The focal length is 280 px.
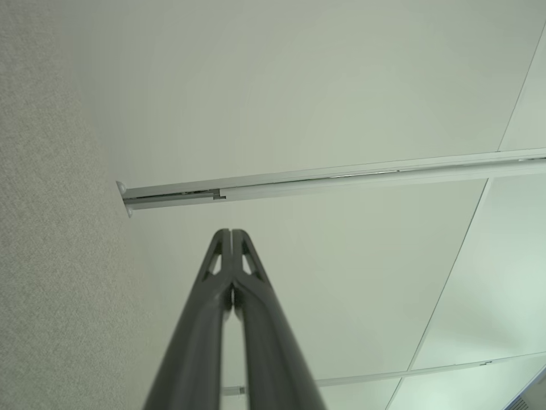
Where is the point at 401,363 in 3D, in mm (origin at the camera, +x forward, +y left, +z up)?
(1282, -584, -719)

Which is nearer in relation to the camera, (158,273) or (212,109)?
(212,109)

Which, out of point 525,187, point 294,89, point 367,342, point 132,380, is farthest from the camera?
point 367,342

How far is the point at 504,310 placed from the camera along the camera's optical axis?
46.21 inches

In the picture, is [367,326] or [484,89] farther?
[367,326]

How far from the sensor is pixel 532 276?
108.6 centimetres

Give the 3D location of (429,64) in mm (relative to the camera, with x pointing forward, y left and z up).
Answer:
(675, -355, 320)

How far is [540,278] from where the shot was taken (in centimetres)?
109.9

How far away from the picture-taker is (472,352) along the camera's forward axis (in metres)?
1.311

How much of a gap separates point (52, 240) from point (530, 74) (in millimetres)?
1013

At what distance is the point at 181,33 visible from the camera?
0.548m

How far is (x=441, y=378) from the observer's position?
1.404 m

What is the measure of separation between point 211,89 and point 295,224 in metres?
0.434

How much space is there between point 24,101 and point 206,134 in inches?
18.49

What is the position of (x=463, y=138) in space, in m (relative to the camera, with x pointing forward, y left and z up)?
(0.781, -0.498, 0.174)

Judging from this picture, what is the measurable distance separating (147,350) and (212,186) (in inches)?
17.20

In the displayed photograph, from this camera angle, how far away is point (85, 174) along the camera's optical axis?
0.276m

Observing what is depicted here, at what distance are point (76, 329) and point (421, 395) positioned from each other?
1820mm

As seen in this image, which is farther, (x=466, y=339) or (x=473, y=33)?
(x=466, y=339)

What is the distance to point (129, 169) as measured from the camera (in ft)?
2.161

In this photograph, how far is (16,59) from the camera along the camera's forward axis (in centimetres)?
19.2

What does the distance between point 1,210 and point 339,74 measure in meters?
0.662

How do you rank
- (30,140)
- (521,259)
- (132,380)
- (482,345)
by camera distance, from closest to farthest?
1. (30,140)
2. (132,380)
3. (521,259)
4. (482,345)
